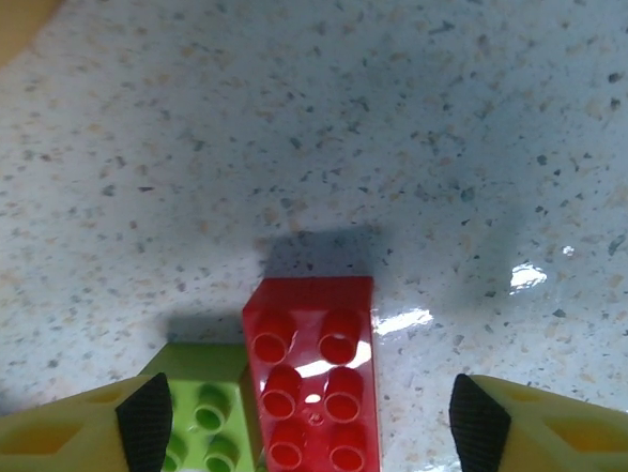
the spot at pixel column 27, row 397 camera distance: 151 mm.
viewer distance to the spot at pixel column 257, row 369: 105 mm.
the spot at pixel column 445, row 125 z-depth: 99 mm.
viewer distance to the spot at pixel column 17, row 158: 121 mm.
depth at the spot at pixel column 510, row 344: 113 mm.
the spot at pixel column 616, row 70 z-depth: 90 mm.
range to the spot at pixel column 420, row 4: 93 mm.
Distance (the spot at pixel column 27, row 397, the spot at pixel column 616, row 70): 205 mm.
